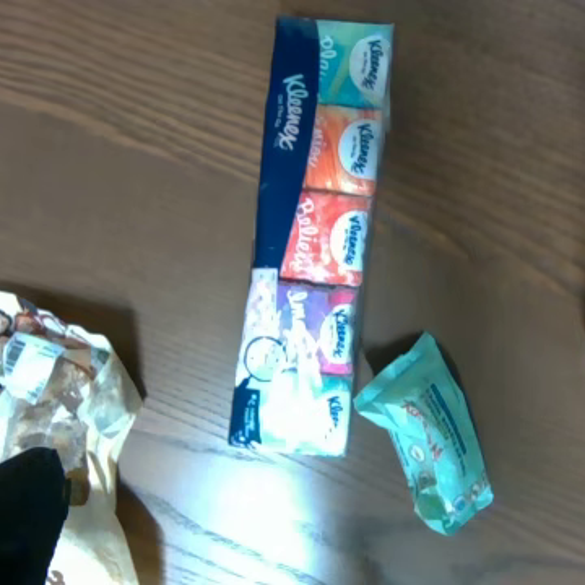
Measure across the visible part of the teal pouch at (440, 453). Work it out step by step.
Physical span ≈ 11.4 cm
Opposite edges: (390, 366), (475, 513)
Span in pixels = √((475 - 390)² + (513 - 366)²) = 170 px
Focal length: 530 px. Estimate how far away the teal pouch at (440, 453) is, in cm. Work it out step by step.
Distance = focal length · physical span / span in pixels = 530 · 11.4 / 170 = 35.5 cm
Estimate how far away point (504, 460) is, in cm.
38.4
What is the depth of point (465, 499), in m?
0.341
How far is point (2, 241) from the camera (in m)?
0.376
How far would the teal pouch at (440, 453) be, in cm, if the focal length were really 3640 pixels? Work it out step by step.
Distance = focal length · physical span / span in pixels = 3640 · 11.4 / 170 = 244.1 cm
